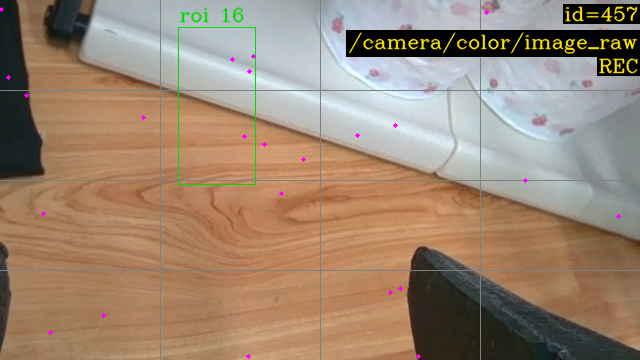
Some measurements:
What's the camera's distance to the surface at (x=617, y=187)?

51.1 cm

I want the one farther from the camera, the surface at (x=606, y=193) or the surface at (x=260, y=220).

The surface at (x=606, y=193)

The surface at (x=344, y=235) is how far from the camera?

41.4 cm

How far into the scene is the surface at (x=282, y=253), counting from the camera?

38.8 cm

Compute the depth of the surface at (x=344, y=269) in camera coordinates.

40.3 cm

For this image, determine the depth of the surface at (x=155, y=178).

36.6 cm

